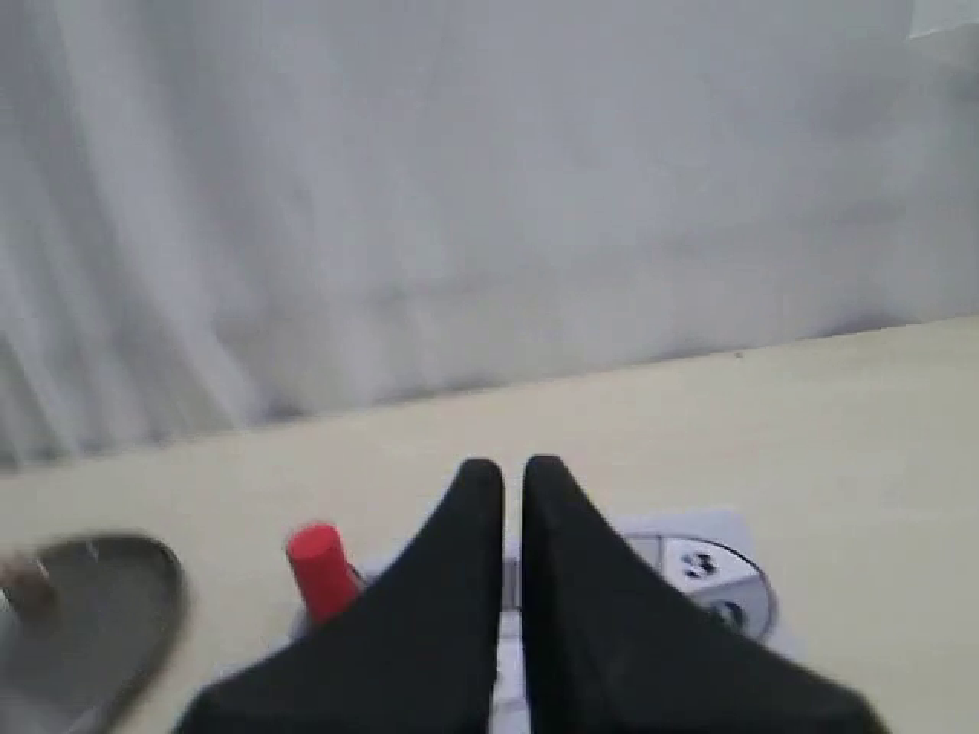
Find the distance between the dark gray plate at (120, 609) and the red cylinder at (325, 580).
181 millimeters

